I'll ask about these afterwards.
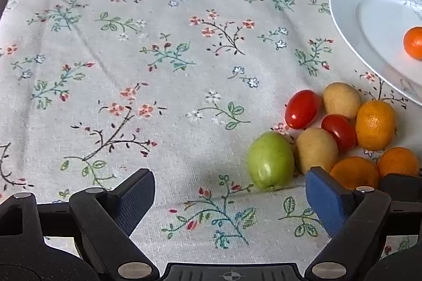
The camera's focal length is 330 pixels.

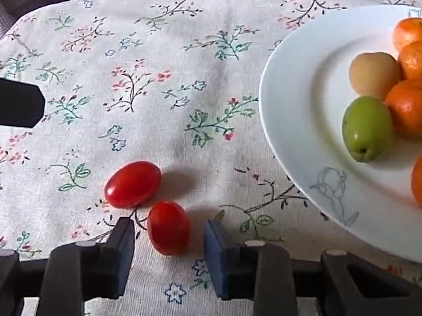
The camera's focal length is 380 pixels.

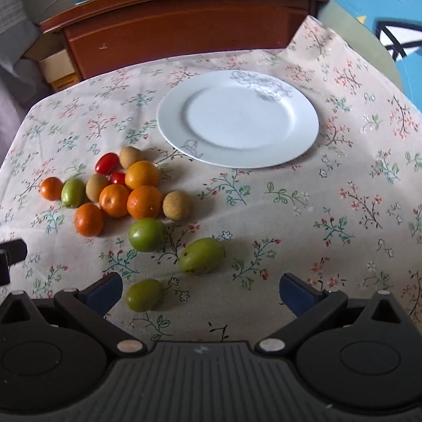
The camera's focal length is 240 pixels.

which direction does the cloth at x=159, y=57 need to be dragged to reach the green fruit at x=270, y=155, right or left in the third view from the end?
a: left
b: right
b
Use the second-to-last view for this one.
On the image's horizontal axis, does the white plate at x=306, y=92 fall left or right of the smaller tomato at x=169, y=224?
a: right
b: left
a
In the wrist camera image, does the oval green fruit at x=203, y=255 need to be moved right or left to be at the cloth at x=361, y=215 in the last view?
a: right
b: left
a
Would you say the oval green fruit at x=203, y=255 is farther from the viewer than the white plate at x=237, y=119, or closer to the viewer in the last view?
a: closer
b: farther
a
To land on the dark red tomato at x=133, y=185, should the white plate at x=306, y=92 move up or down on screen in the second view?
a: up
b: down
b
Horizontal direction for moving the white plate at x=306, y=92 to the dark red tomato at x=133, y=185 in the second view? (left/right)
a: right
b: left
b
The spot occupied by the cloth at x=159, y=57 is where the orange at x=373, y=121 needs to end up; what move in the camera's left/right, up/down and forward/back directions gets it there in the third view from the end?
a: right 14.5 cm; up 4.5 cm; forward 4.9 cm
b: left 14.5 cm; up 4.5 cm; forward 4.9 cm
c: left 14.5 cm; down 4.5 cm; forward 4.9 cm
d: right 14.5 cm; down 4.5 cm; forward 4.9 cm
b
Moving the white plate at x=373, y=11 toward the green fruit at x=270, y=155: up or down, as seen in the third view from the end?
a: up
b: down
b
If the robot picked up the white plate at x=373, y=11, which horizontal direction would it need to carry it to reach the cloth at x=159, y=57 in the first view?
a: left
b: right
a
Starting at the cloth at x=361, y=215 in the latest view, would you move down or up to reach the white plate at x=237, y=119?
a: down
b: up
b
